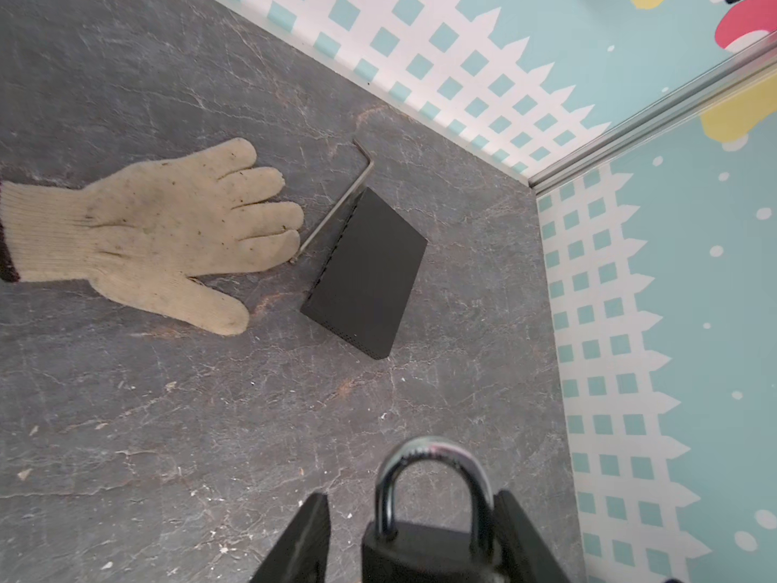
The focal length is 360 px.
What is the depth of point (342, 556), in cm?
33.5
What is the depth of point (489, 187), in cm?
62.6
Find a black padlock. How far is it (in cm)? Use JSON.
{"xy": [431, 578], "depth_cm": 7.4}
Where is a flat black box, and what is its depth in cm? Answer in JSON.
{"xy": [366, 277], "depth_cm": 39.0}
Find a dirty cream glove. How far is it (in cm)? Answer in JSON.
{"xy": [151, 231], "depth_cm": 29.0}
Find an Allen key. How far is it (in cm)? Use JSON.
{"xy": [335, 208], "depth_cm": 40.8}
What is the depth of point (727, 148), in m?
0.529
